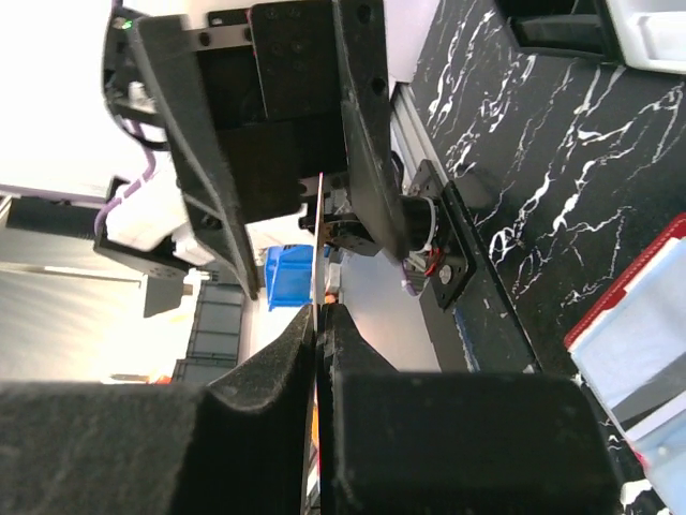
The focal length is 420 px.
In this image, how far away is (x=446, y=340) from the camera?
43.4 cm

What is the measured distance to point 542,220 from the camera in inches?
12.33

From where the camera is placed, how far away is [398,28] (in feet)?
1.990

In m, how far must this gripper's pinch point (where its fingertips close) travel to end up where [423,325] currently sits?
0.363

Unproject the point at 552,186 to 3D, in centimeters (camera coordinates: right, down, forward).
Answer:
(15.3, -5.5, 30.7)

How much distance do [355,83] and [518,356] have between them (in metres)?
0.246

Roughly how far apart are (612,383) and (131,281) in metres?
3.052

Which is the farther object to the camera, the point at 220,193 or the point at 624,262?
the point at 624,262

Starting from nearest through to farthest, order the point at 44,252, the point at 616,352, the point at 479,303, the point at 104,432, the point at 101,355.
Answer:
the point at 104,432
the point at 616,352
the point at 479,303
the point at 101,355
the point at 44,252

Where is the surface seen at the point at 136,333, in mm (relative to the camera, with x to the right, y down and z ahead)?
(-1311, 453, 2653)

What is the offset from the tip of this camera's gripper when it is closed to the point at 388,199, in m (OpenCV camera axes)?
(0.026, -0.042, 0.020)

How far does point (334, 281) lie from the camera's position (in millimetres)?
930

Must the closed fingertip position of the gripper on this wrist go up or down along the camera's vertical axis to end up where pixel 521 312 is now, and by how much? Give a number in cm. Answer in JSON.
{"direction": "down", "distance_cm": 2.3}

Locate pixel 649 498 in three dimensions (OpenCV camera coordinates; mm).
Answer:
(154, 120, 211)

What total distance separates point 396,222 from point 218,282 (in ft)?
9.069

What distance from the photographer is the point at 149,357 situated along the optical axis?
2.578 meters

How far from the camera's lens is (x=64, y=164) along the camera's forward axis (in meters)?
0.732

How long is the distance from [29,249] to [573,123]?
3.447m

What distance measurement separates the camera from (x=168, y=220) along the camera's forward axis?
1.360ft

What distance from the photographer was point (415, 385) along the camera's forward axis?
3.3cm

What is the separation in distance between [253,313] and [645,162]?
8.569ft

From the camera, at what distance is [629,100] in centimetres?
25.0

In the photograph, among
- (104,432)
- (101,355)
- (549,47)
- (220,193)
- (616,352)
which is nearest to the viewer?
(104,432)

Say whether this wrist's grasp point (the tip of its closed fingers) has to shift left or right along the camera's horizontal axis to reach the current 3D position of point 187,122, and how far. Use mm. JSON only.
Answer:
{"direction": "left", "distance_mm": 54}

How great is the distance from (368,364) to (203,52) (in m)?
0.157

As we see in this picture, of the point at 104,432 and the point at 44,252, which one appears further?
the point at 44,252

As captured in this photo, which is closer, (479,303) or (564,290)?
(564,290)
